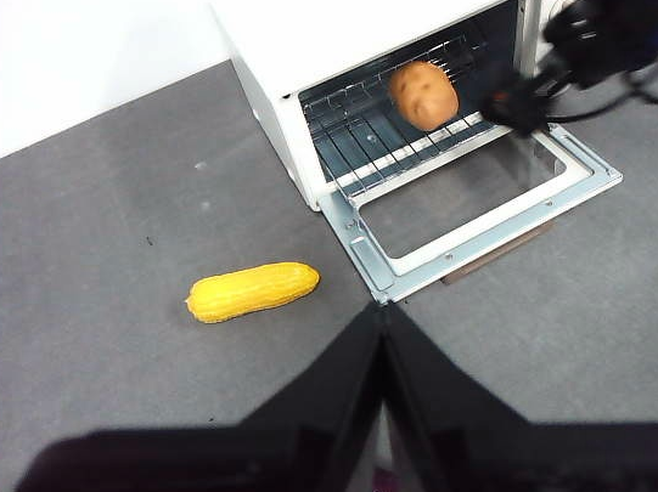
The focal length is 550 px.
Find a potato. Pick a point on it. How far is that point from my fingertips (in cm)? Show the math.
Where the fingertips would meet: pixel (385, 339), depth ≈ 12.3 cm
Potato: pixel (425, 96), depth ≈ 57.5 cm
Ahead = object depth − fingertip depth = 57.5 − 12.3 = 45.2 cm
Right of the fingertips ≈ 4.5 cm
Down from the fingertips ≈ -14.5 cm
Distance = √(ahead² + right² + down²) = √(45.2² + 4.5² + (-14.5)²) = 47.7 cm
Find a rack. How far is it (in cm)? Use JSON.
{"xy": [365, 142], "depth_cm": 67.7}
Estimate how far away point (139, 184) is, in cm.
72.7
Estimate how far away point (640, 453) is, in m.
0.053
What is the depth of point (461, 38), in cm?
73.6
